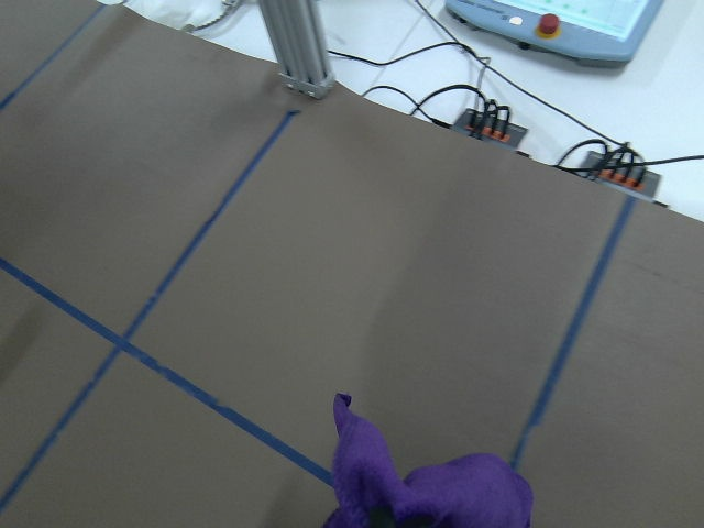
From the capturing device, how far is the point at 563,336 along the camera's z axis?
0.483 metres

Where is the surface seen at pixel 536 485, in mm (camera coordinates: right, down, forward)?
(155, 190, 431)

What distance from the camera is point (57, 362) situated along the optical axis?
53.7 centimetres

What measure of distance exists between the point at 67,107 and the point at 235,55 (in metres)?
0.246

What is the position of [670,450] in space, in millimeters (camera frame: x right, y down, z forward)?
(269, 159, 429)

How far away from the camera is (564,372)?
468 mm

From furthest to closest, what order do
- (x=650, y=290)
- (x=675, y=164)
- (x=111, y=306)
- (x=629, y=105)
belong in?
1. (x=629, y=105)
2. (x=675, y=164)
3. (x=111, y=306)
4. (x=650, y=290)

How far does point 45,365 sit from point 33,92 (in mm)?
424

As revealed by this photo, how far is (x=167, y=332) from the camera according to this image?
1.762ft

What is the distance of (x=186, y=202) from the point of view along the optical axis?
609mm

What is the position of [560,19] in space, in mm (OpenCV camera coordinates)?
(308, -362, 756)

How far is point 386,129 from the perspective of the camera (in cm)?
61.9

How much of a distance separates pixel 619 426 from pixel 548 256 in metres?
0.171

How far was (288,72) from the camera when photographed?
0.637m

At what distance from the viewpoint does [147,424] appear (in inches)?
19.54

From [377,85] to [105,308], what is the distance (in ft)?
1.664

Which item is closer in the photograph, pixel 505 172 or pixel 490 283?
pixel 490 283

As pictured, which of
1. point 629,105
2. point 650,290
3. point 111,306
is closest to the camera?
point 650,290

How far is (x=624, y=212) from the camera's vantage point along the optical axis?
531 millimetres

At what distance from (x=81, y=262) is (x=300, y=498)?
0.368 meters

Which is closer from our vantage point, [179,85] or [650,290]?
[650,290]

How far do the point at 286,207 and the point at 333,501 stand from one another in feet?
1.029

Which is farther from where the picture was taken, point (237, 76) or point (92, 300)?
point (237, 76)
